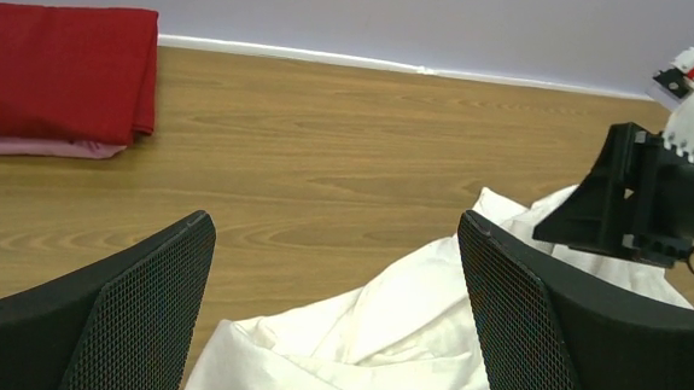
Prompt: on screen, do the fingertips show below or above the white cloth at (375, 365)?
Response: above

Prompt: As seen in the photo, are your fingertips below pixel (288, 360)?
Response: no

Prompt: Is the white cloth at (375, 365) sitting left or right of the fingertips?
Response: right

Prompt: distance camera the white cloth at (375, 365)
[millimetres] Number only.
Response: 385

